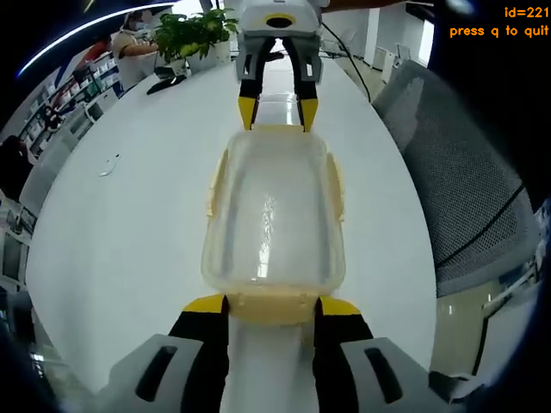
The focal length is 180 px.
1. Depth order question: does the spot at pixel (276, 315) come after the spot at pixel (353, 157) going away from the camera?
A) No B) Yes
A
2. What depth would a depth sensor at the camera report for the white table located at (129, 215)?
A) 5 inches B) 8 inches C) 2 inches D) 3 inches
B
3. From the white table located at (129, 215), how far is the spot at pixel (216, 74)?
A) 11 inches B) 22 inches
B
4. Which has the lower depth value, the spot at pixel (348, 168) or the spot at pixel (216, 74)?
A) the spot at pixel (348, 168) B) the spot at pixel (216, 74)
A
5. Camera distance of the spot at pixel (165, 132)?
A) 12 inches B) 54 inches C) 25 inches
A
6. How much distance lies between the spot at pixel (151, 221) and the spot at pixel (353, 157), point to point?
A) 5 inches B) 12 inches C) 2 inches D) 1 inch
B
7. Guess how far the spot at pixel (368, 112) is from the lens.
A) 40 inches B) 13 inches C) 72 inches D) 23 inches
B
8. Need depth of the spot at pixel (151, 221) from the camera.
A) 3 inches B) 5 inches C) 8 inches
C
